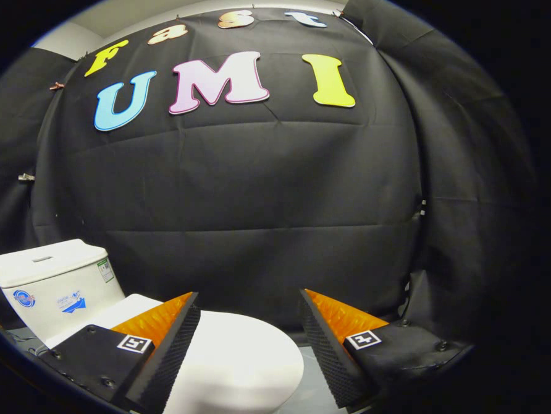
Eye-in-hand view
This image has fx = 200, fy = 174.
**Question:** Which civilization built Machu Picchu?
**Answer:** Machu Picchu was built by the Inca.

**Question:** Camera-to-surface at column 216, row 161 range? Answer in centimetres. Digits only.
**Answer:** 60.0

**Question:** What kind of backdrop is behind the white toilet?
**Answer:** The toilet stands in front of a large black cloth backdrop.

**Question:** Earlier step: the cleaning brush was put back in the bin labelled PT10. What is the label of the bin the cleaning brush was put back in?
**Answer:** The bin is labelled PT10.

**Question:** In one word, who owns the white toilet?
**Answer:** Unknown

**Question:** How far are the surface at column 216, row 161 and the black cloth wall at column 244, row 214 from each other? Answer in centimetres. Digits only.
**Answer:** 21.1

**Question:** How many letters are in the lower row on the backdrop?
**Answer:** There are three letters in the lower row.

